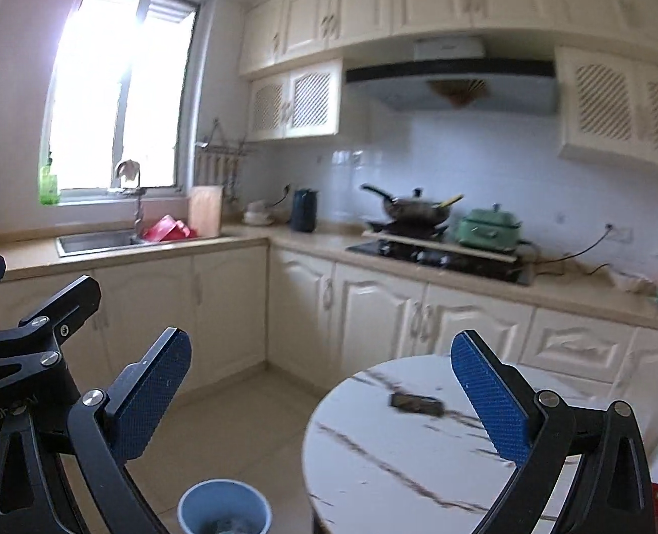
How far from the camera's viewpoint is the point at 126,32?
3.832 ft

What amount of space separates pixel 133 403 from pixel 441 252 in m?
1.179

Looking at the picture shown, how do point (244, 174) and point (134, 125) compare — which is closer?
point (134, 125)

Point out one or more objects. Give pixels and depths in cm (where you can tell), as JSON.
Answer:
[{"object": "black wok", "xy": [416, 209], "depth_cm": 120.5}, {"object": "round white marble-patterned table", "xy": [398, 463], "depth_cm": 35.4}, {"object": "sink", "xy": [96, 241], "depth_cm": 112.2}, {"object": "bright window", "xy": [121, 90]}, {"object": "light blue bin", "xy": [224, 521]}]

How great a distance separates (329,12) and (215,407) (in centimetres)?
206.4

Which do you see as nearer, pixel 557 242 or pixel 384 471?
pixel 384 471

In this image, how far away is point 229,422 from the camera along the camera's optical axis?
48.58 inches

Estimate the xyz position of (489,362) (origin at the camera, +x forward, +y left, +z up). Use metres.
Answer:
(0.091, -0.053, -0.033)

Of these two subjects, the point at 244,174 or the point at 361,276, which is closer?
the point at 361,276

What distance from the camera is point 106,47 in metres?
1.112

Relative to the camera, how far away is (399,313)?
3.719 feet

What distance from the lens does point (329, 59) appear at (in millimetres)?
1396

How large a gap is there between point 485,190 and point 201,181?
1.566 m

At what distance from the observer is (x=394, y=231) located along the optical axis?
1252 mm

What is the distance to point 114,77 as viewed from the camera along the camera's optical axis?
1.219 m

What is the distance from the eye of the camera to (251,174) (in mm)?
1955

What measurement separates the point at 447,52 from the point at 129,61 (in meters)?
1.701

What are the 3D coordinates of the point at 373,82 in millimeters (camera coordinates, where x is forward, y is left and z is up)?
(1152, -194, 780)
